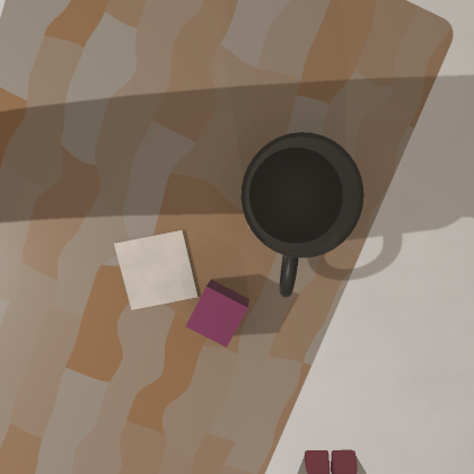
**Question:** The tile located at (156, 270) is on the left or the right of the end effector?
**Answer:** left

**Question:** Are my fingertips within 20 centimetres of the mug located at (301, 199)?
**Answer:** no

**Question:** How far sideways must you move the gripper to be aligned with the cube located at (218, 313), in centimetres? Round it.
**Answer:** left 7 centimetres

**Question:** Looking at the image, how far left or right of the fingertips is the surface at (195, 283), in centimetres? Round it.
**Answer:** left 10 centimetres

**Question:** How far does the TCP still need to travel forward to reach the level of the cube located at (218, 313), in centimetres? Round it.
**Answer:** 28 centimetres

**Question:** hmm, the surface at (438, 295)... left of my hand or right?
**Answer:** right

